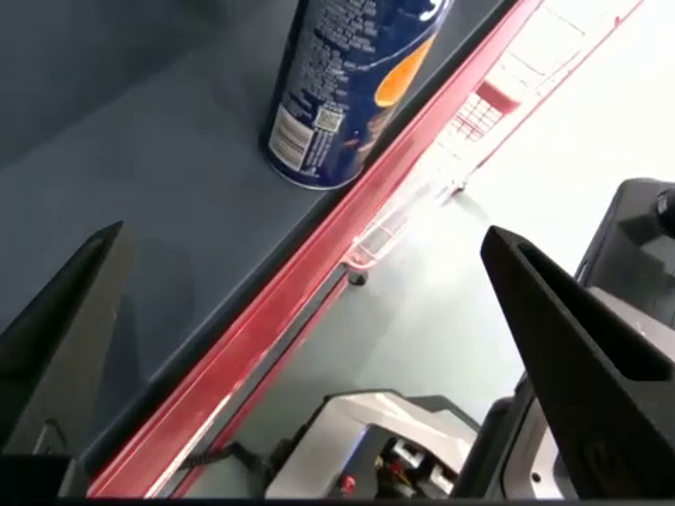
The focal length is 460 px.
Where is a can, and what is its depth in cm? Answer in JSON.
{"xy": [362, 40], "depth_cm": 19.0}
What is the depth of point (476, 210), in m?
1.62
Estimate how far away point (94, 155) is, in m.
0.26
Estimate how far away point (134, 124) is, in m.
0.27
